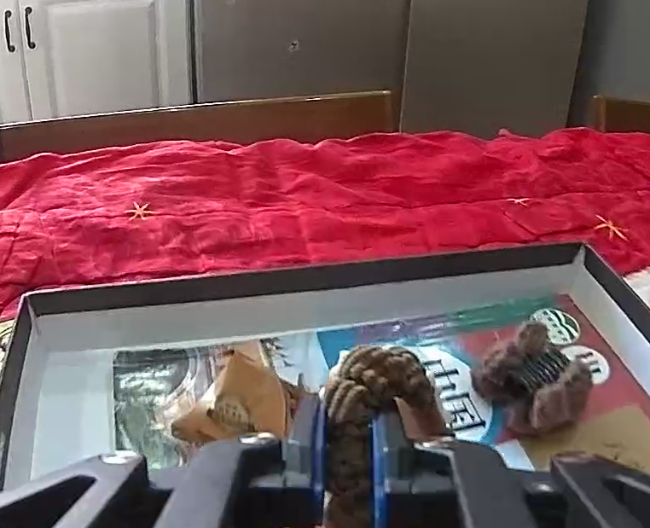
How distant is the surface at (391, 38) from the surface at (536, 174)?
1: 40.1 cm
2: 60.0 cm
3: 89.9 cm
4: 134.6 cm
3
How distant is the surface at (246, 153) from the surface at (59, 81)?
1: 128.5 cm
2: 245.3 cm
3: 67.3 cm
1
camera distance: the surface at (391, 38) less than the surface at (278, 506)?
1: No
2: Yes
1
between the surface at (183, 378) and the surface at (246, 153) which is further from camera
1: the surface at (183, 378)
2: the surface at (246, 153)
2
